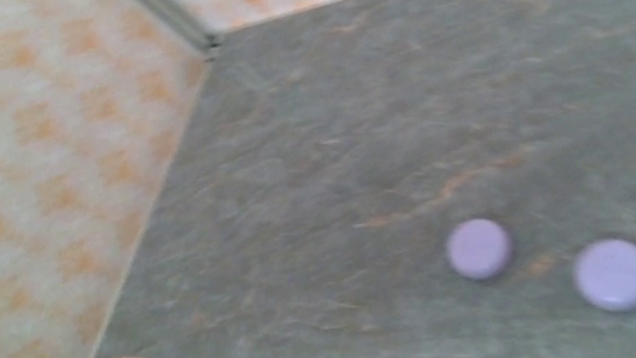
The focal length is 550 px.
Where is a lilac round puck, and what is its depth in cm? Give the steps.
Position in the image: (614, 274)
Edges: (601, 308), (628, 242)
Apparent span = sqrt((628 - 601)^2 + (308 - 242)^2) = 71 px
True span: about 4.8 cm
Distance from the camera = focal length * true span / apparent span = 550 * 4.8 / 71 = 37.2 cm
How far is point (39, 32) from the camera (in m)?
0.720
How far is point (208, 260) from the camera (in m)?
0.640
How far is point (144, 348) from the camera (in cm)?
63.8
